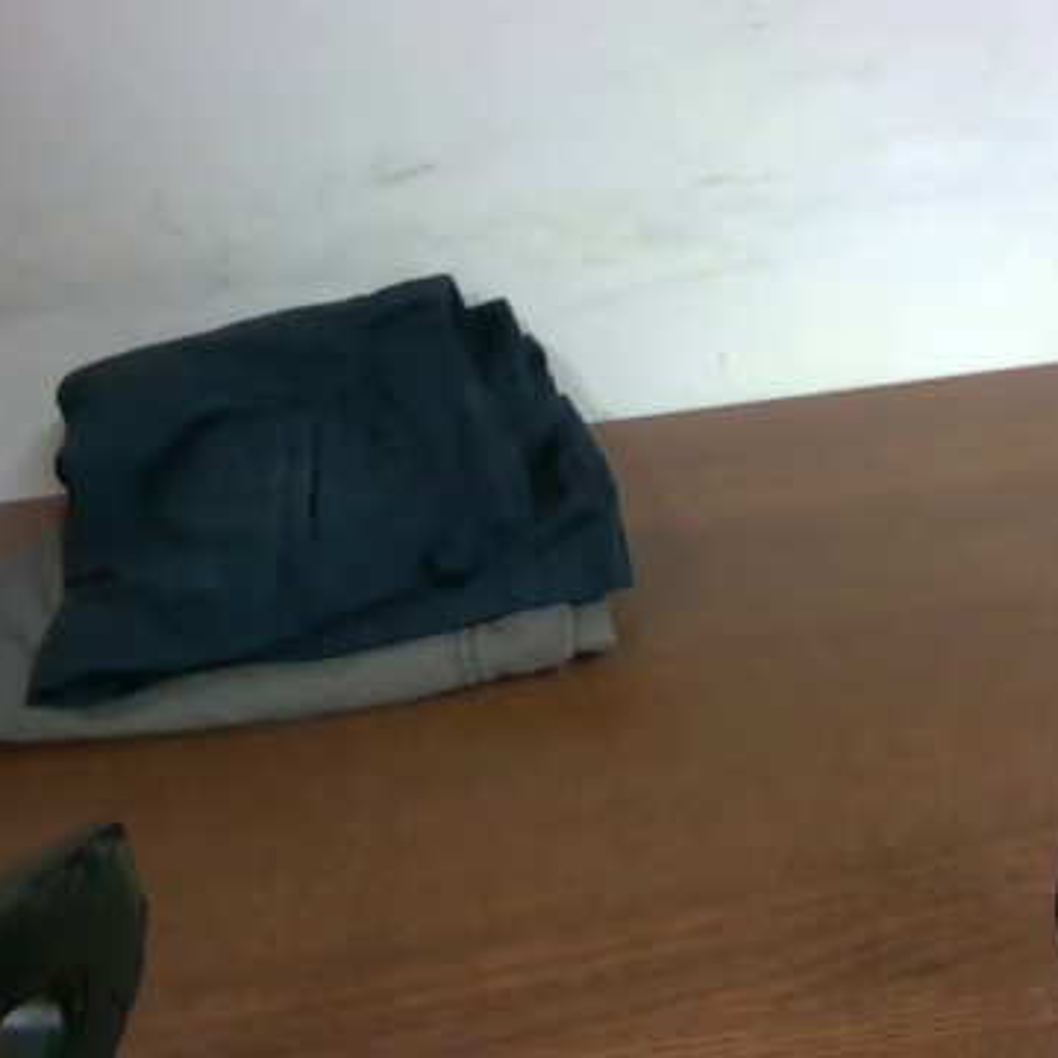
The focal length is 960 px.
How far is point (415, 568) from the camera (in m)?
0.40
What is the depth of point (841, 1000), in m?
0.27
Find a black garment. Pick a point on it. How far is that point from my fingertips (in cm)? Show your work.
Where the fingertips would meet: pixel (598, 869), depth ≈ 9.5 cm
Black garment: pixel (333, 471), depth ≈ 44.4 cm
Ahead = object depth - fingertip depth = 44.4 - 9.5 = 34.9 cm
Right of the fingertips ≈ -12.7 cm
Down from the fingertips ≈ -6.1 cm
Distance = sqrt(ahead^2 + right^2 + down^2) = sqrt(34.9^2 + (-12.7)^2 + (-6.1)^2) = 37.6 cm
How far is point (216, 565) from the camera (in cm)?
40.4
